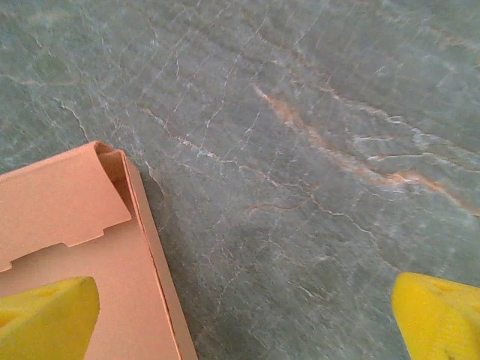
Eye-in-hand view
<question>Looking down from my wrist, is the paper box near x=76, y=215 off to my left? True or false?</question>
<answer>True.</answer>
<question>would 90 mm of forward travel leave the gripper short of the paper box near x=76, y=215
True or false?</question>
<answer>False.</answer>
